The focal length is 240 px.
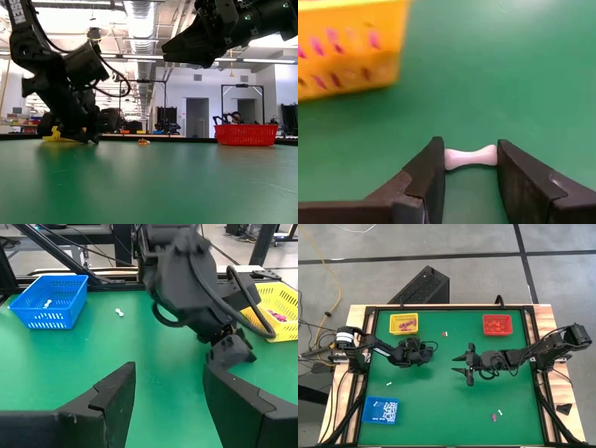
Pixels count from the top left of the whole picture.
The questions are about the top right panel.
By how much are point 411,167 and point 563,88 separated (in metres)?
0.108

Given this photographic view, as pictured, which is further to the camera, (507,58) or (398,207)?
(507,58)

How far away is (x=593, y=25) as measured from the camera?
178 mm

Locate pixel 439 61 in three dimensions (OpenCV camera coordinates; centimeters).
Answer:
(-0.5, -3.1, 14.9)

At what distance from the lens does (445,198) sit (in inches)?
4.01

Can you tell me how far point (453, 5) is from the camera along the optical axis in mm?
182

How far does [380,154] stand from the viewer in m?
0.114

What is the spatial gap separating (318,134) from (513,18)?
0.149 meters

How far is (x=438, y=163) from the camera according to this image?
8.3 centimetres

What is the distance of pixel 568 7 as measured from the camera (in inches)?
7.45

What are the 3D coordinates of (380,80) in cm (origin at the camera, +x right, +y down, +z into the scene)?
(-3.5, -1.7, 12.6)

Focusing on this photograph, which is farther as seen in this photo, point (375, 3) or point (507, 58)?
point (507, 58)

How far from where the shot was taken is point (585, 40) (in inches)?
6.59

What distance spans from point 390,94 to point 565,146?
94 millimetres

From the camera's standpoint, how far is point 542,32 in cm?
17.0

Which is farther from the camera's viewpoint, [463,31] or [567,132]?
[463,31]

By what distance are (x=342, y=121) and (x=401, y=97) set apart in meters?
0.032
